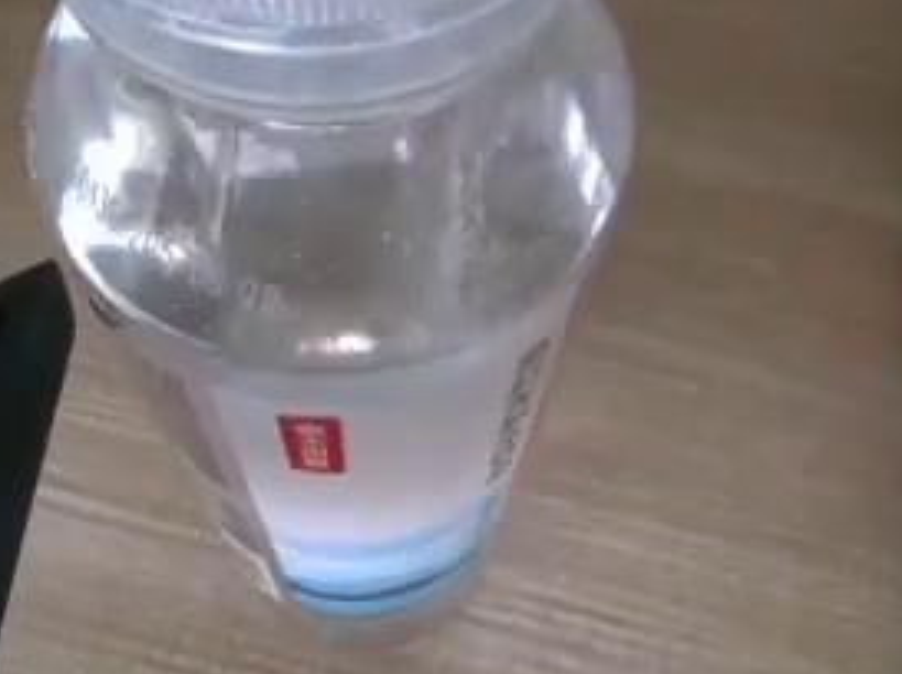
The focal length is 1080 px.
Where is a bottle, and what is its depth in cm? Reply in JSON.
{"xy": [325, 186], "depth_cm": 8.9}
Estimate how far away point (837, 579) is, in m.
0.236
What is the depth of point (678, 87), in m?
0.276
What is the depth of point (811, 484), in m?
0.243
